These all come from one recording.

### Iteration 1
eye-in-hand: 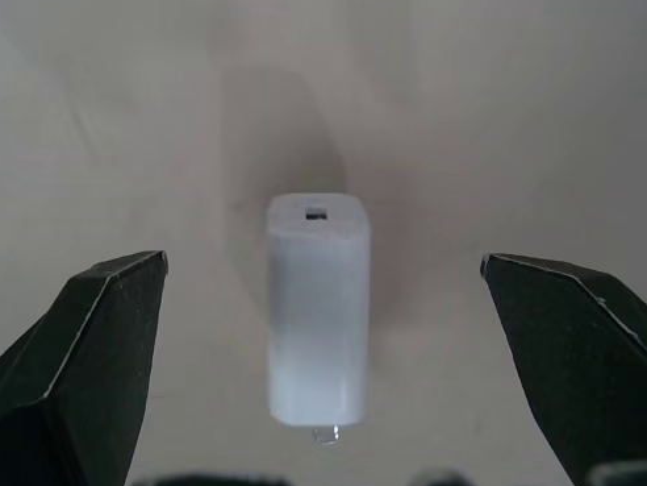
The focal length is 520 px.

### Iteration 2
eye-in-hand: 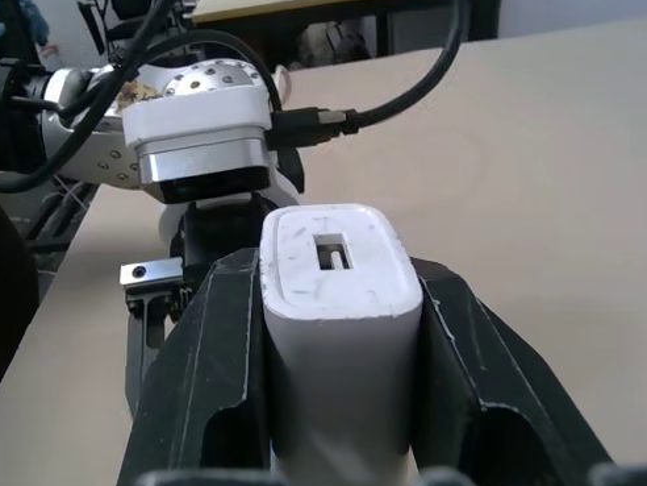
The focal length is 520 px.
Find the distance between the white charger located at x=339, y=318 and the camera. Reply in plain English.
3 inches or so.

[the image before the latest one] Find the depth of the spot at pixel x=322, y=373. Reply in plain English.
It's 5 inches away.

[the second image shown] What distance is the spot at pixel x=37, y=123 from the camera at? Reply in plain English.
Maybe 10 inches.

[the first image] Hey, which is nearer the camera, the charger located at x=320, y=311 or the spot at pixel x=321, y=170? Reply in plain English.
Going with the charger located at x=320, y=311.

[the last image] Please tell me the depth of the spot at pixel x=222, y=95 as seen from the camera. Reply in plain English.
7 inches or so.

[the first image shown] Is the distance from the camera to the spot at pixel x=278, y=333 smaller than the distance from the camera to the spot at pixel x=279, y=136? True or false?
True

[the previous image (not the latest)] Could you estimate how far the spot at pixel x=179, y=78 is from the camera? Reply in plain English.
That's 5 inches.

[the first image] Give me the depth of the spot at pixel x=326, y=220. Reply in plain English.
Maybe 5 inches.

